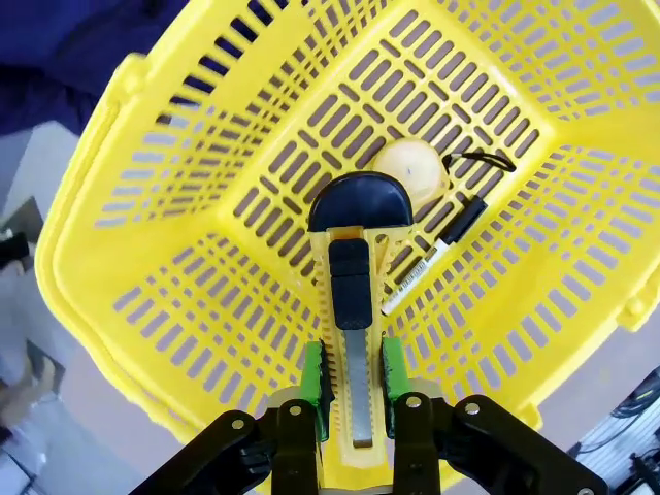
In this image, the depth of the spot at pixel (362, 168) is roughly 31.5 cm.
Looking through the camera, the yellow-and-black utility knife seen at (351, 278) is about 12.4 cm away.
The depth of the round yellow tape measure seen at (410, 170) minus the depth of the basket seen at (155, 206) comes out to 5.9 cm.
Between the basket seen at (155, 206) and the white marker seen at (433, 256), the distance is 23.0 cm.
